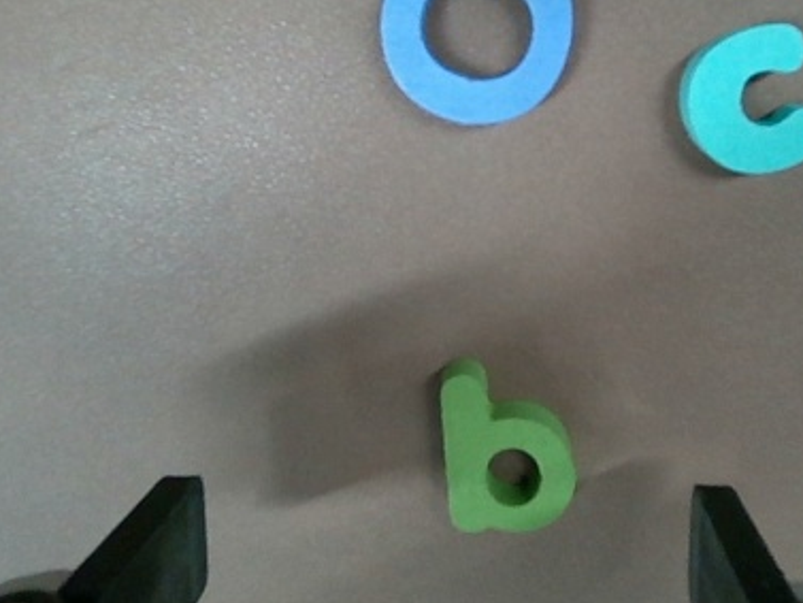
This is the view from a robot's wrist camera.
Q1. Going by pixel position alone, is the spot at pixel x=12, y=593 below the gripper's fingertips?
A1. yes

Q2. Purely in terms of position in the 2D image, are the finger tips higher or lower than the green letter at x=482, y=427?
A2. lower

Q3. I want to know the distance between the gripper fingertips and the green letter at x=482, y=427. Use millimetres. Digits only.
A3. 25

